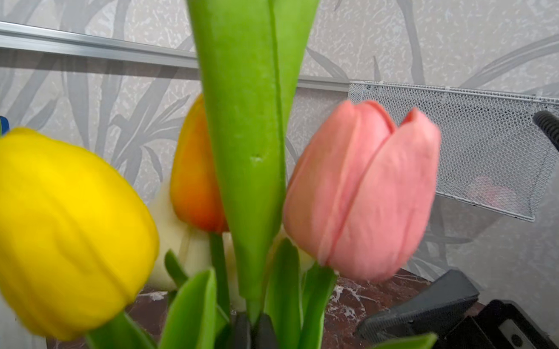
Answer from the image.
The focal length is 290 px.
The spot at pixel <81, 7> or the spot at pixel <434, 297>, farther from camera?
A) the spot at pixel <81, 7>
B) the spot at pixel <434, 297>
A) the spot at pixel <81, 7>
The spot at pixel <204, 90> is it farther from camera than the spot at pixel <501, 206>?
A) Yes
B) No
B) No
Please report the distance between the lens and the spot at pixel <389, 75>.
A) 69 cm
B) 37 cm
A) 69 cm
Depth to the spot at pixel <375, 165>, please.
A) 8 cm
B) 16 cm
A) 8 cm
Does the gap between the lens and the spot at pixel <122, 77> exceed 100 cm?
A) Yes
B) No
B) No
Measure how far the spot at pixel <434, 297> and the spot at pixel <81, 7> are from each other.
A) 114 cm
B) 56 cm
C) 14 cm
D) 28 cm
B) 56 cm
